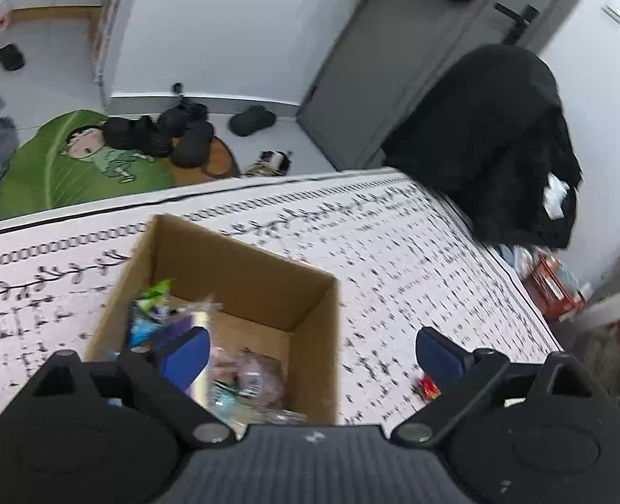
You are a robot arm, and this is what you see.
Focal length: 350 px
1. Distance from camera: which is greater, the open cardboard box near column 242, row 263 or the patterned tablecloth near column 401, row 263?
patterned tablecloth
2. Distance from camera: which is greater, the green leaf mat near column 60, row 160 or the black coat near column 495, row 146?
green leaf mat
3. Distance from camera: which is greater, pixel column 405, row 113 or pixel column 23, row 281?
pixel column 405, row 113
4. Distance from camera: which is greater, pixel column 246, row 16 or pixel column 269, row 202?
pixel column 246, row 16
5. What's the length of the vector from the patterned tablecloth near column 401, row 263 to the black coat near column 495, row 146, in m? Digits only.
0.285
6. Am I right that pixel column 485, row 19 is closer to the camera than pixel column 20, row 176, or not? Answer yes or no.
No
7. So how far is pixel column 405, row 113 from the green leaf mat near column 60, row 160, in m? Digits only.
1.192
